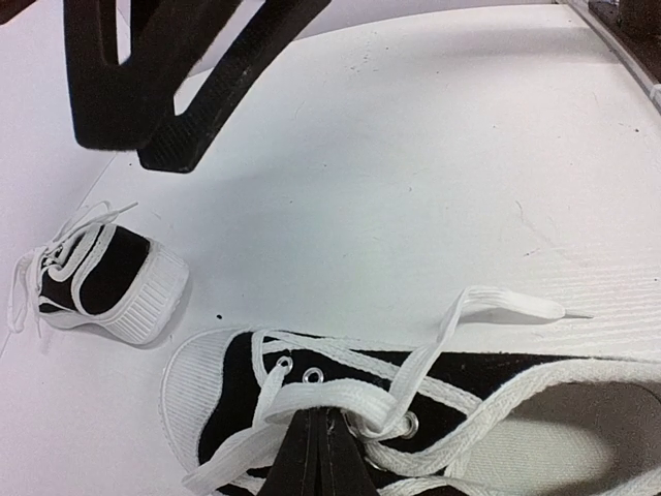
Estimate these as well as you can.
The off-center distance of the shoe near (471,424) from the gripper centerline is 3.8 cm right.
